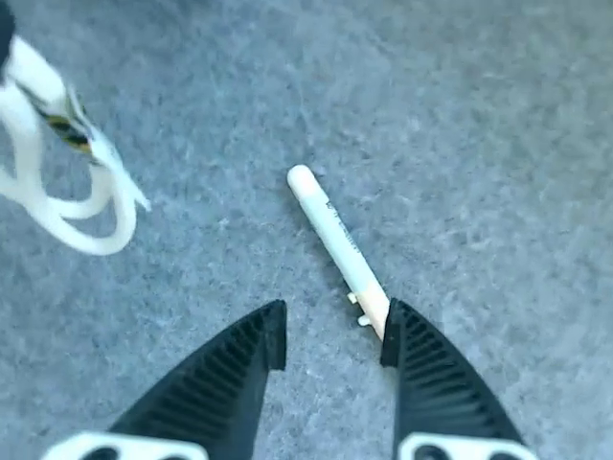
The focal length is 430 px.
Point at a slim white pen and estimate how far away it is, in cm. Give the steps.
Pixel: (337, 247)
Edges: (331, 256), (355, 243)
Size in the image = √((355 - 331)² + (256 - 243)²) = 27 px
Actual size ≈ 1.2 cm
Distance = focal length × actual size / size in the image = 430 × 1.2 / 27 = 19.1 cm
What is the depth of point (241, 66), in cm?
20.0
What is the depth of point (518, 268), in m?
0.205
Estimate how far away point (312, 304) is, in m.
0.200
